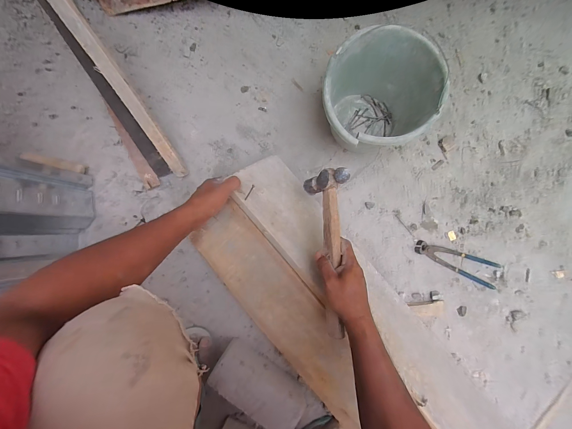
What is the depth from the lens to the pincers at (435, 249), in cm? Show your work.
Edge pixels: (420, 240), (494, 267)
Actual size across the line of sight ~ 19.8 cm
Size in the image = sqrt((494 - 420)**2 + (267 - 240)**2) = 79 px
Focal length ~ 240 px
Depth = focal length * actual size / size in the image = 240 * 19.8 / 79 = 60.2 cm
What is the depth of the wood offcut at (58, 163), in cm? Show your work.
Edge pixels: (19, 155), (87, 170)
Actual size across the line of sight ~ 16.2 cm
Size in the image = sqrt((87 - 19)**2 + (170 - 155)**2) = 70 px
Depth = focal length * actual size / size in the image = 240 * 16.2 / 70 = 55.5 cm
